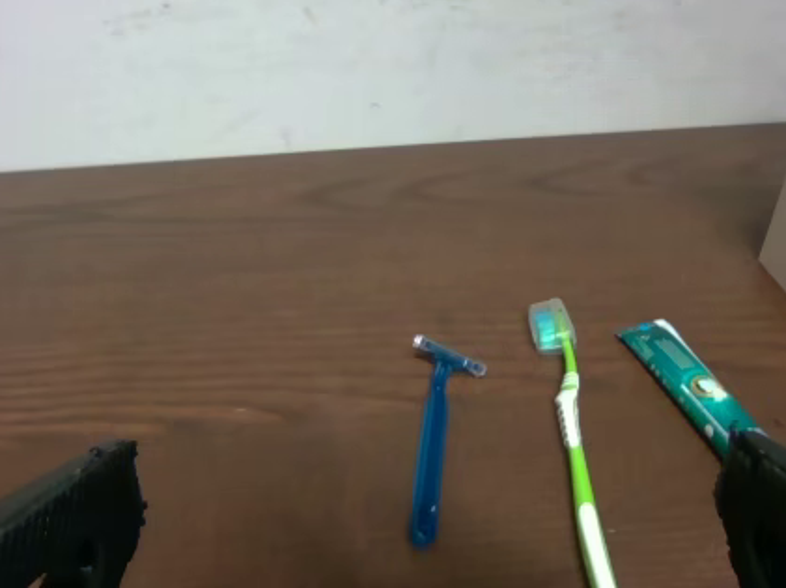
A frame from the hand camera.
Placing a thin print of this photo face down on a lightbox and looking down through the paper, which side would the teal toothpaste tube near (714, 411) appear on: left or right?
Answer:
Left
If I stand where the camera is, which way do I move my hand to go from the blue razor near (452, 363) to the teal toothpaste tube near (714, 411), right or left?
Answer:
Right
